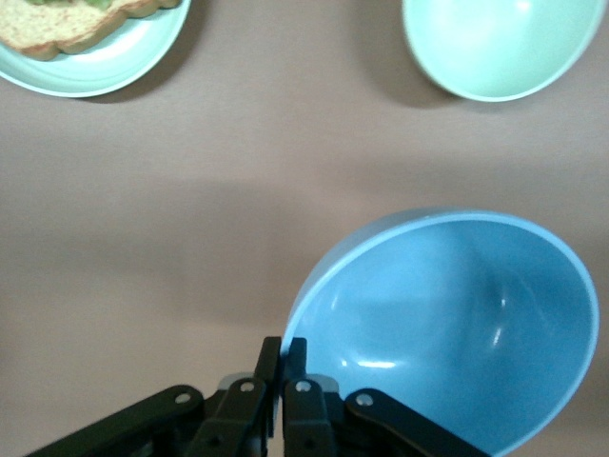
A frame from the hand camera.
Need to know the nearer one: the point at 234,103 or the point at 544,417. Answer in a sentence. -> It's the point at 544,417.
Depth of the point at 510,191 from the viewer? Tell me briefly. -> Approximately 0.33 m.
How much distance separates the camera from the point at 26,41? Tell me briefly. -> Around 0.28 m.
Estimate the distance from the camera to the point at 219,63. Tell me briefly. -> Close to 0.30 m.
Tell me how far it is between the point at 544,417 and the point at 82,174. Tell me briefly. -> Somewhere around 0.37 m.
